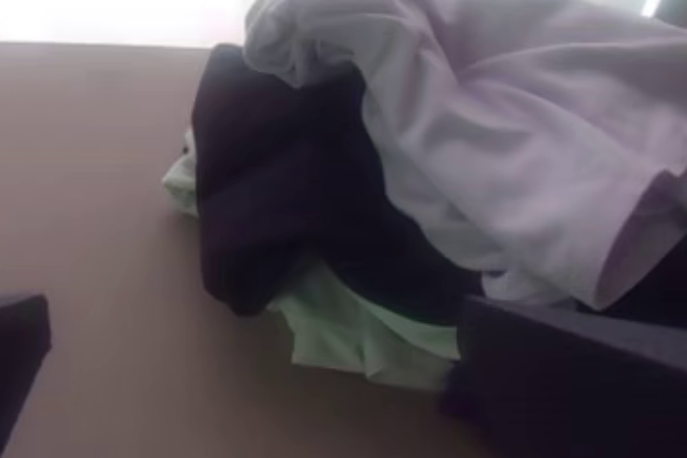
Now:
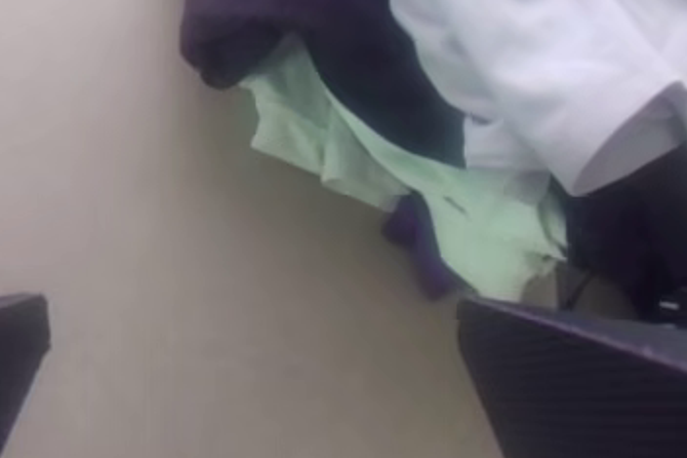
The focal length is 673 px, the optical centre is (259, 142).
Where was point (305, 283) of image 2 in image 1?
out of view
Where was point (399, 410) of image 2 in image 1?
out of view
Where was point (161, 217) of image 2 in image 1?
[220, 446]
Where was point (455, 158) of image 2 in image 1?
hidden
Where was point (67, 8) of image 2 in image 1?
[91, 269]
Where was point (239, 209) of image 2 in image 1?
[294, 423]
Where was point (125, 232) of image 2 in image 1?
out of view
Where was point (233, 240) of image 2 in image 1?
[295, 453]
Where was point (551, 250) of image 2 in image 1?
hidden
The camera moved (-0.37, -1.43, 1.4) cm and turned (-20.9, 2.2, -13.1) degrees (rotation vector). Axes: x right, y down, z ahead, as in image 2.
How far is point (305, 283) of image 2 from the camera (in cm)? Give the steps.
In image 1: out of view, so can't triangulate
Estimated depth ≈ 33.8 cm
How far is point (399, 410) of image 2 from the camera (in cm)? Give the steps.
In image 1: out of view, so can't triangulate
Estimated depth ≈ 32.4 cm
